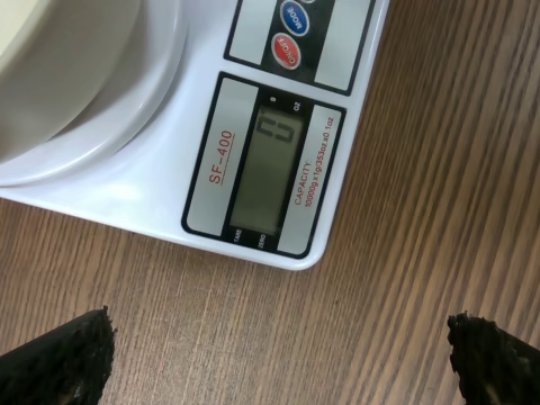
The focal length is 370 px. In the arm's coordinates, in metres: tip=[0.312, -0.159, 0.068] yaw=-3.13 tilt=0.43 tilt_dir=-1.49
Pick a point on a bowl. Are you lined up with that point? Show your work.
Bowl: pixel (26, 52)
Spot straight below the gripper: (293, 276)
Gap right in the picture ≈ -0.050 m
Gap up in the picture ≈ 0.064 m
Picture right, in the arm's axes = (cos(yaw), sin(yaw)) = (cos(-3.13), sin(-3.13)) = (-1.000, -0.012)
Picture up, in the arm's axes = (-sin(yaw), cos(yaw)) = (0.012, -1.000)
Move = gap right · picture right + gap up · picture up = -0.050 · (-1.000, -0.012) + 0.064 · (0.012, -1.000) = (0.051, -0.063) m
New position = tip + move = (0.312, -0.159) + (0.051, -0.063) = (0.363, -0.222) m
Length of the move = √(0.051² + (-0.063)²) = 0.081 m
Lined up (within 0.02 m)? 0.081 ≥ 0.02, so no
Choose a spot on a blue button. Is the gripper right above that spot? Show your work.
Blue button: pixel (294, 16)
Spot straight below the gripper: (293, 276)
Gap right in the picture ≈ 0.000 m
Gap up in the picture ≈ 0.111 m
Picture right, in the arm's axes = (cos(yaw), sin(yaw)) = (cos(-3.13), sin(-3.13)) = (-1.000, -0.012)
Picture up, in the arm's axes = (-sin(yaw), cos(yaw)) = (0.012, -1.000)
Move = gap right · picture right + gap up · picture up = 0.000 · (-1.000, -0.012) + 0.111 · (0.012, -1.000) = (0.001, -0.111) m
New position = tip + move = (0.312, -0.159) + (0.001, -0.111) = (0.313, -0.270) m
Length of the move = √(0.001² + (-0.111)²) = 0.111 m
Lined up (within 0.02 m)? 0.111 ≥ 0.02, so no
